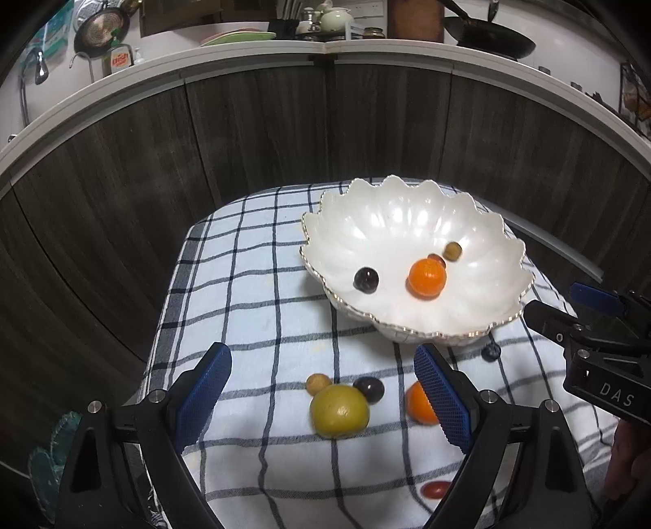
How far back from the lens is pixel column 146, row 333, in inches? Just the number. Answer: 20.4
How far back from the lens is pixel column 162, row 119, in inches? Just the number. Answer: 13.4
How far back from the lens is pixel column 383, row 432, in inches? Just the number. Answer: 7.2
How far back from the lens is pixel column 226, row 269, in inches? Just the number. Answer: 12.8
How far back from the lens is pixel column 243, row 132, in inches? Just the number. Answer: 20.0
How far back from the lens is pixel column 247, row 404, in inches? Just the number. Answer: 8.0
